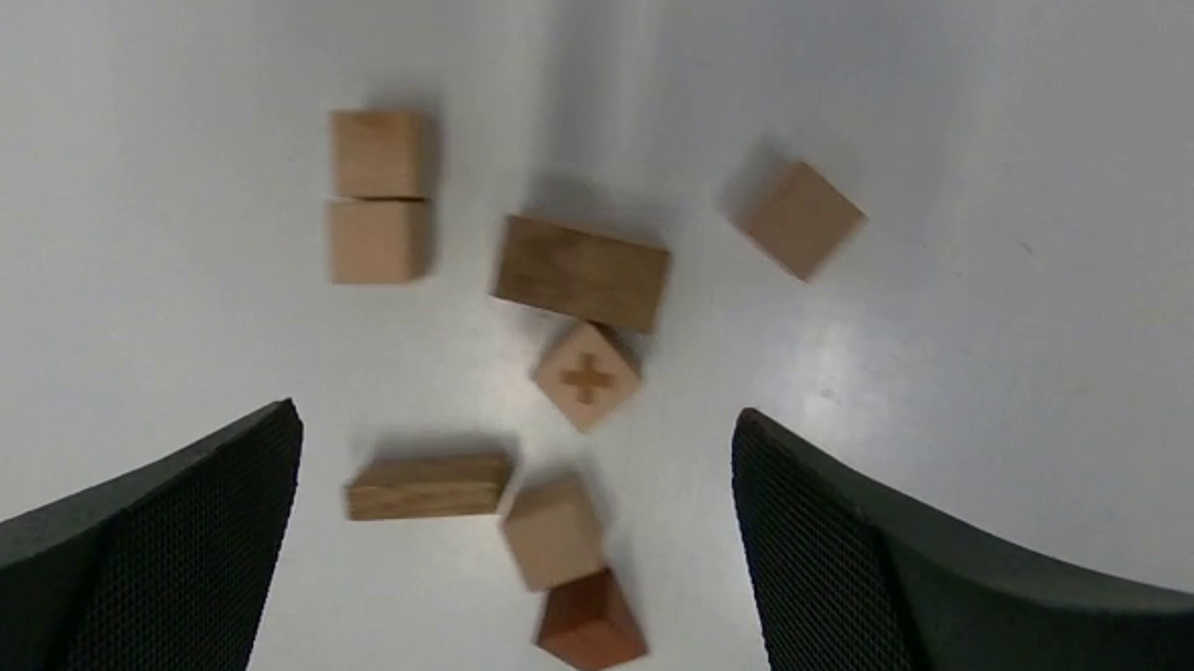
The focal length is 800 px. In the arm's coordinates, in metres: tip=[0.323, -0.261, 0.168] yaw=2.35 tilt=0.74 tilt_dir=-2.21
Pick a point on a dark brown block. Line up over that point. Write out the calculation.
Dark brown block: at (588, 629)
Going straight down, the gripper lands at: (578, 322)
Gap right in the image ~ 0.006 m
Gap up in the image ~ -0.115 m
Image right, in the arm's axes = (cos(yaw), sin(yaw)) = (cos(2.35), sin(2.35)) = (-0.703, 0.711)
Image up, in the arm's axes = (-sin(yaw), cos(yaw)) = (-0.711, -0.703)
Move = gap right * image right + gap up * image up = 0.006 * (-0.703, 0.711) + (-0.115) * (-0.711, -0.703) = (0.078, 0.085) m
Target = tip + move = (0.323, -0.261) + (0.078, 0.085) = (0.401, -0.176) m
Length of the move = sqrt(0.078**2 + 0.085**2) = 0.115 m
Already lined up (within 0.02 m)? 0.115 >= 0.02, so no
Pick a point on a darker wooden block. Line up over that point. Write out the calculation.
Darker wooden block: at (560, 268)
Going straight down, the gripper lands at: (578, 322)
Gap right in the image ~ -0.007 m
Gap up in the image ~ 0.018 m
Image right, in the arm's axes = (cos(yaw), sin(yaw)) = (cos(2.35), sin(2.35)) = (-0.703, 0.711)
Image up, in the arm's axes = (-sin(yaw), cos(yaw)) = (-0.711, -0.703)
Move = gap right * image right + gap up * image up = -0.007 * (-0.703, 0.711) + 0.018 * (-0.711, -0.703) = (-0.008, -0.018) m
Target = tip + move = (0.323, -0.261) + (-0.008, -0.018) = (0.315, -0.279) m
Length of the move = sqrt((-0.008)**2 + (-0.018)**2) = 0.01970 m
Already lined up (within 0.02 m)? 0.01970 < 0.02, so yes
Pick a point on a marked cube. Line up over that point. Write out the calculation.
Marked cube: at (588, 376)
Going straight down, the gripper lands at: (578, 322)
Gap right in the image ~ 0.004 m
Gap up in the image ~ -0.019 m
Image right, in the arm's axes = (cos(yaw), sin(yaw)) = (cos(2.35), sin(2.35)) = (-0.703, 0.711)
Image up, in the arm's axes = (-sin(yaw), cos(yaw)) = (-0.711, -0.703)
Move = gap right * image right + gap up * image up = 0.004 * (-0.703, 0.711) + (-0.019) * (-0.711, -0.703) = (0.011, 0.016) m
Target = tip + move = (0.323, -0.261) + (0.011, 0.016) = (0.334, -0.245) m
Length of the move = sqrt(0.011**2 + 0.016**2) = 0.019 m
Already lined up (within 0.02 m)? 0.019 < 0.02, so yes
